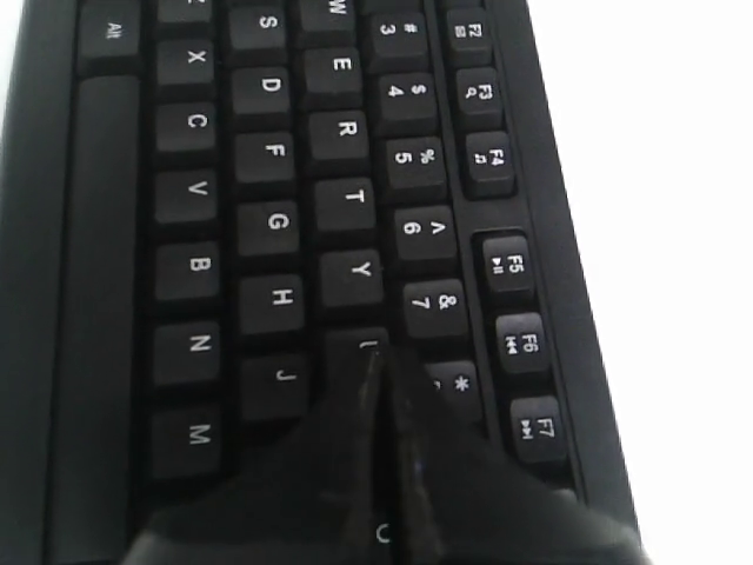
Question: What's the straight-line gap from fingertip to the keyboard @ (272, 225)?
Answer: Roughly 5.4 centimeters.

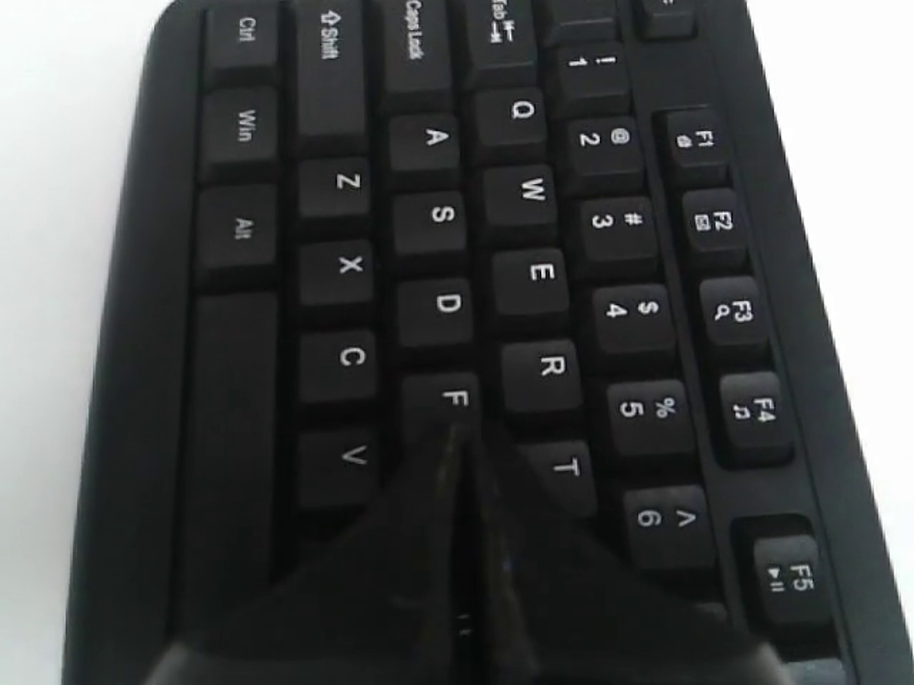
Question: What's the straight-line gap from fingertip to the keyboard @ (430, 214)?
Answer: Roughly 5.9 centimeters.

